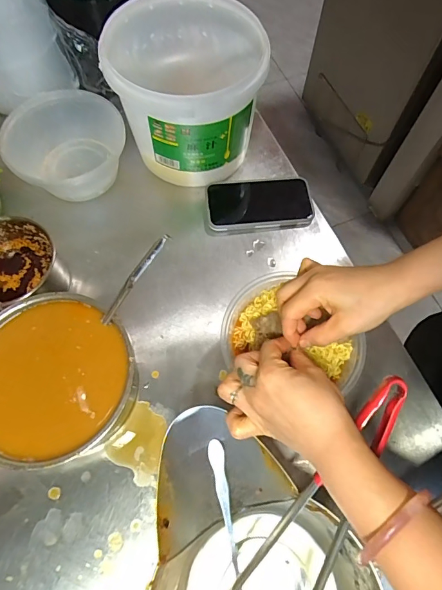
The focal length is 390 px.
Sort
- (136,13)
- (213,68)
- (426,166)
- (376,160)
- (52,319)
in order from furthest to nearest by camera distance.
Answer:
1. (376,160)
2. (426,166)
3. (213,68)
4. (136,13)
5. (52,319)

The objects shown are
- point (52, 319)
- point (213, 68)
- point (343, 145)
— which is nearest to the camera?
point (52, 319)

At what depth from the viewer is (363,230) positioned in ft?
4.999

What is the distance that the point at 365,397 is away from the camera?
0.520 m

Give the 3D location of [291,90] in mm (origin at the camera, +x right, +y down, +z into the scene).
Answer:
(359, -1035, 1889)

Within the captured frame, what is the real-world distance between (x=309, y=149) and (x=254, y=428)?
1551 millimetres

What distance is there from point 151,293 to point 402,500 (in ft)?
1.301

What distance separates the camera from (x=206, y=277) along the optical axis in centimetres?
58.3

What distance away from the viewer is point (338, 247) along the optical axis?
22.78 inches

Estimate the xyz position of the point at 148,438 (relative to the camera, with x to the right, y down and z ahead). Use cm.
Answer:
(-8.7, 17.3, 49.8)

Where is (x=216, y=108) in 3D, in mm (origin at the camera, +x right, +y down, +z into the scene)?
(-5, -231, 468)

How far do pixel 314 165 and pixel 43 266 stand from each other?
1.390 m

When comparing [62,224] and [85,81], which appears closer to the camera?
[62,224]

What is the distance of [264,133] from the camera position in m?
0.666

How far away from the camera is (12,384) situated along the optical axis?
1.411ft

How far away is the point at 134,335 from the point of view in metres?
0.545

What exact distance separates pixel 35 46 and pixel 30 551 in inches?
27.37

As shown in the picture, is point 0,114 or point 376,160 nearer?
point 0,114

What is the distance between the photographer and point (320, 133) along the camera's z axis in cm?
170.4

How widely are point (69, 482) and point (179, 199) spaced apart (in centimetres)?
41.4

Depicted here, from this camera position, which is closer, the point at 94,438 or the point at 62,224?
the point at 94,438

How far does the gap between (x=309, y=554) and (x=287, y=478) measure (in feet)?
0.371

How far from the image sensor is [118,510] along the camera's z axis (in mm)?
473
